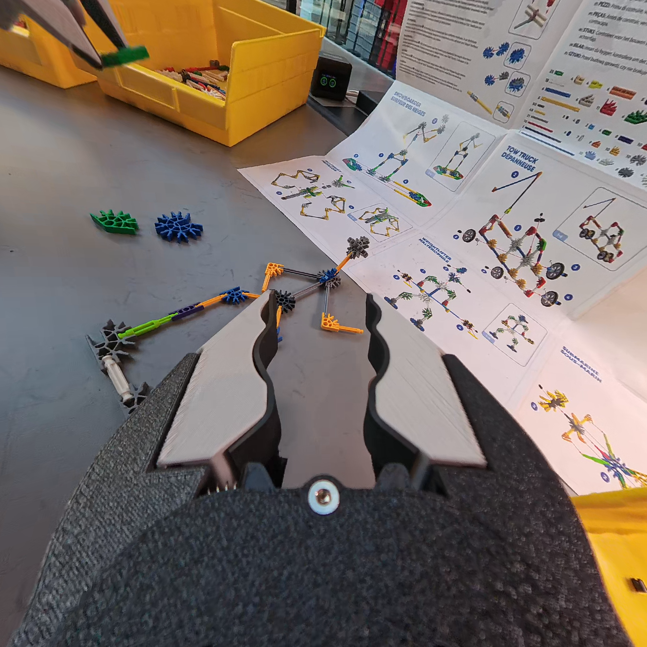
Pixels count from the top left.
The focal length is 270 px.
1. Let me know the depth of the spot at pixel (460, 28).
Maybe 29.7 centimeters.
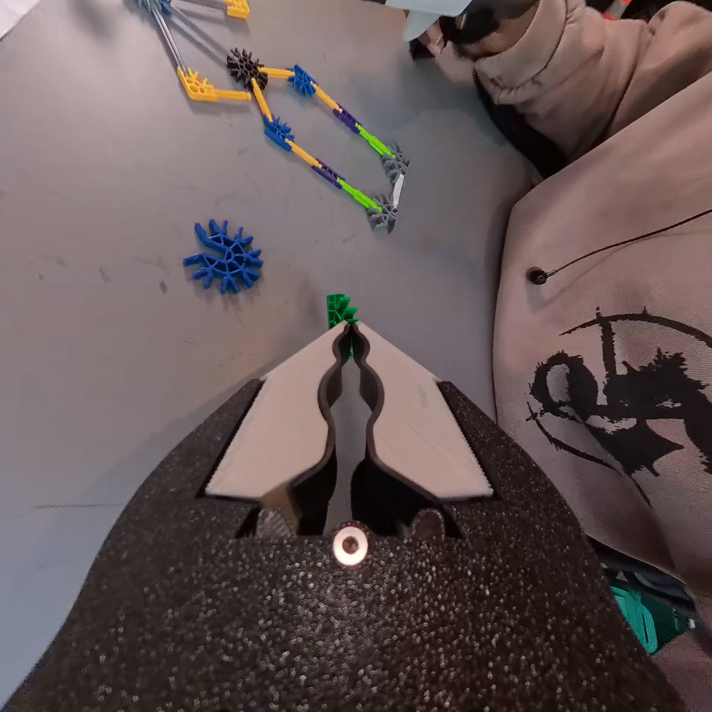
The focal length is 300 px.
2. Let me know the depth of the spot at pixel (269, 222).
Maybe 17.4 centimeters.
